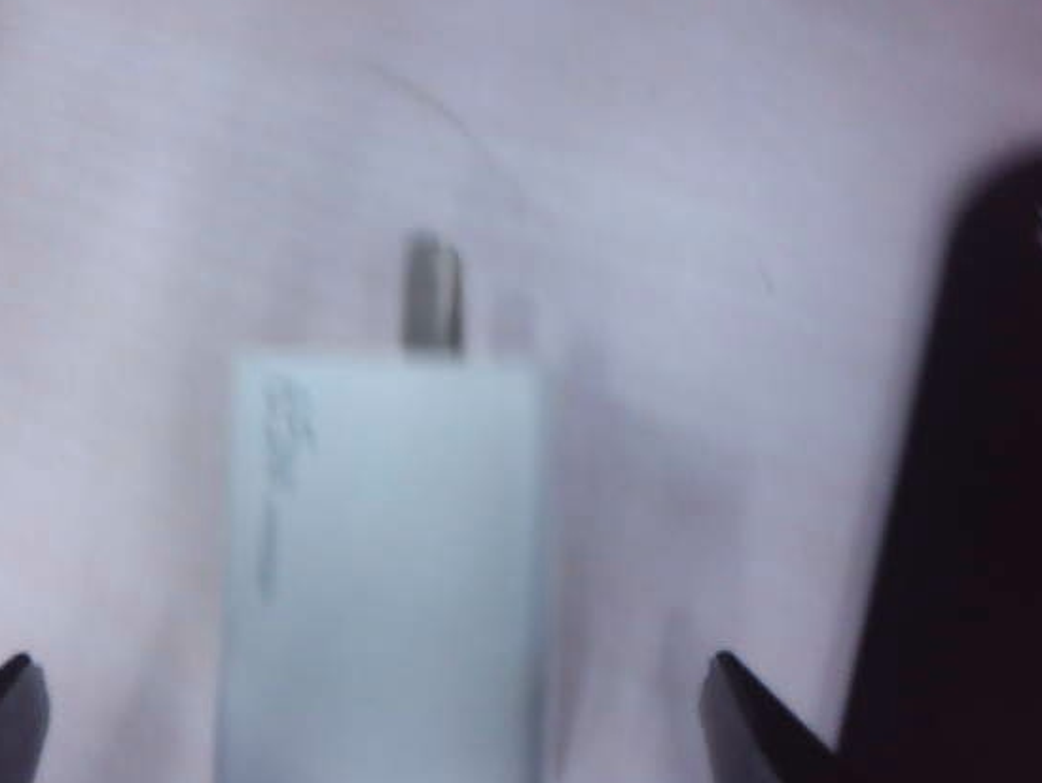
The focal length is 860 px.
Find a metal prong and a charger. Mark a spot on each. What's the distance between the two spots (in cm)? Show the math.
Metal prong: at (434, 294), depth: about 14.5 cm
Charger: at (389, 564), depth: about 10.6 cm
Offset in the image plane: about 3.5 cm
Depth offset = 14.5 - 10.6 = 3.9 cm
Straight-line distance = sqrt(offset in the image plane^2 + depth offset^2) = sqrt(3.5^2 + 3.9^2) = 5.2 cm
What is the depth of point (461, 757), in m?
0.103
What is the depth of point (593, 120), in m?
0.141
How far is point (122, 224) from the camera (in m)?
0.156
